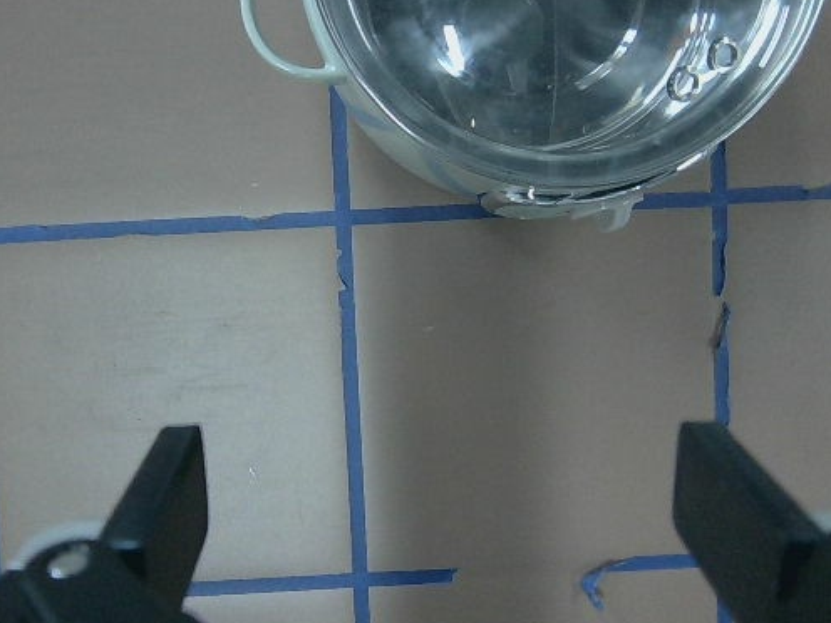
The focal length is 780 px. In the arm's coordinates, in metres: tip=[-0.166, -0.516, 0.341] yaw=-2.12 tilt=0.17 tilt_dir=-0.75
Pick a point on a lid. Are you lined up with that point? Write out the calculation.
Lid: at (557, 84)
Where the gripper would land: (396, 296)
Offset right in the image ≈ 0.089 m
Offset up in the image ≈ 0.121 m
Image right, in the arm's axes = (cos(yaw), sin(yaw)) = (cos(-2.12), sin(-2.12)) = (-0.522, -0.853)
Image up, in the arm's axes = (-sin(yaw), cos(yaw)) = (0.853, -0.522)
Move = offset right × image right + offset up × image up = 0.089 × (-0.522, -0.853) + 0.121 × (0.853, -0.522) = (0.057, -0.139) m
Target = tip + move = (-0.166, -0.516) + (0.057, -0.139) = (-0.109, -0.655) m
Length of the move = √(0.057² + (-0.139)²) = 0.150 m
Lined up (within 0.02 m)? 0.150 ≥ 0.02, so no
